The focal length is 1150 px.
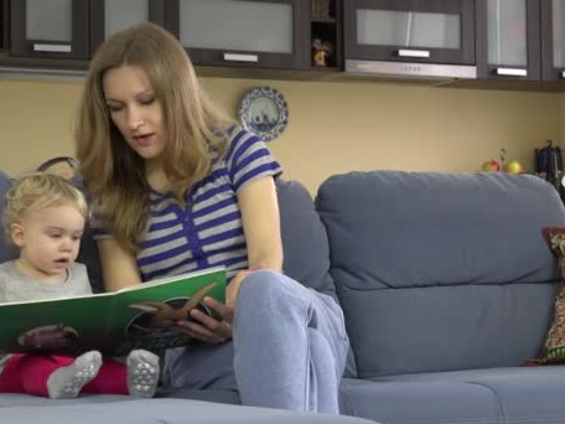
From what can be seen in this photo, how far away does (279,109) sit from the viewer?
17.7 ft

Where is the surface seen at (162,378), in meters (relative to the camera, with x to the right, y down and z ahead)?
(-0.24, 0.34, 2.31)

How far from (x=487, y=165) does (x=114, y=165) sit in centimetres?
362

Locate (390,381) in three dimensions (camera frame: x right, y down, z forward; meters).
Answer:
(0.25, 0.38, 2.61)

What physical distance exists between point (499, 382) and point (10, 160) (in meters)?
3.00

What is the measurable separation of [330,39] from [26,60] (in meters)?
1.39

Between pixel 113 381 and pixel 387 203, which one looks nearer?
pixel 113 381

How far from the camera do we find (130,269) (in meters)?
2.37

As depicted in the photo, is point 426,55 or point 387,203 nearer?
point 387,203

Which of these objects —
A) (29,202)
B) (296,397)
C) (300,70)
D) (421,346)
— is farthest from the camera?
(300,70)

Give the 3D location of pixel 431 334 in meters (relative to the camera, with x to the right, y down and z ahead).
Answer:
(0.37, 0.30, 2.84)

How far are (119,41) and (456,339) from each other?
3.68 ft

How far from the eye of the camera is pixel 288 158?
5.43 m

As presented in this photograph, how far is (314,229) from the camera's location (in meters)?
2.77

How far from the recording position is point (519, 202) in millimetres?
3077

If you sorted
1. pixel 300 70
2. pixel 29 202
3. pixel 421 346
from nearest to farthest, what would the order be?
pixel 29 202 → pixel 421 346 → pixel 300 70

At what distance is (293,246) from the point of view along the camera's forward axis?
8.87 feet

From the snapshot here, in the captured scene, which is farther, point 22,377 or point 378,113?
point 378,113

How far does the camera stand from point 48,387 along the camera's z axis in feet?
6.52

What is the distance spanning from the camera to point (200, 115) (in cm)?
237

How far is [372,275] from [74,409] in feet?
4.62

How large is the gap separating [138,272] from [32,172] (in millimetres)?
302

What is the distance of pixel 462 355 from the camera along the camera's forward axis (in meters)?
2.85
